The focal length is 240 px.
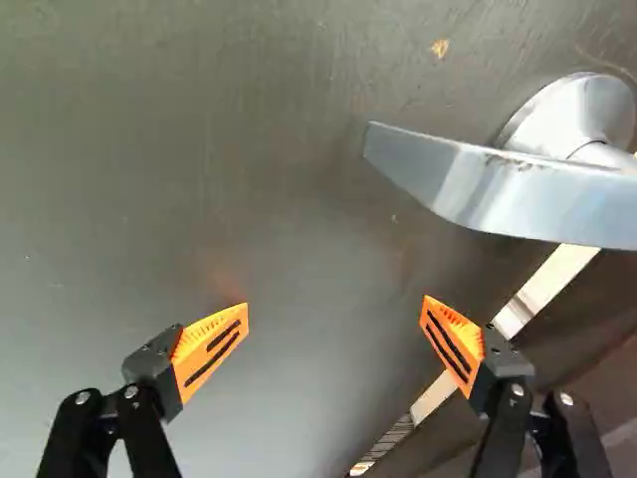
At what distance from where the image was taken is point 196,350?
12.6 centimetres

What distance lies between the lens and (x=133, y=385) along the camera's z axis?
101mm

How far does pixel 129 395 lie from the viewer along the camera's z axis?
99mm

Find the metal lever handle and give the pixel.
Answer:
[498,190]

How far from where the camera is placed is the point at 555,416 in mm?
95

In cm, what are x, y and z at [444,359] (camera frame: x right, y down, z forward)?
(7.4, 6.9, 14.8)

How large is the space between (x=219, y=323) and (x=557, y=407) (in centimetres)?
17.4

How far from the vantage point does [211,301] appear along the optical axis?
0.538 ft

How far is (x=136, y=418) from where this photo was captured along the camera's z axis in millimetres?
91

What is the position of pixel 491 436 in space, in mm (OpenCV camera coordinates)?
(61, 69, 86)

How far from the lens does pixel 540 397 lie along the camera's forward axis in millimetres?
104

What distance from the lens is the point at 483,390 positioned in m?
0.11
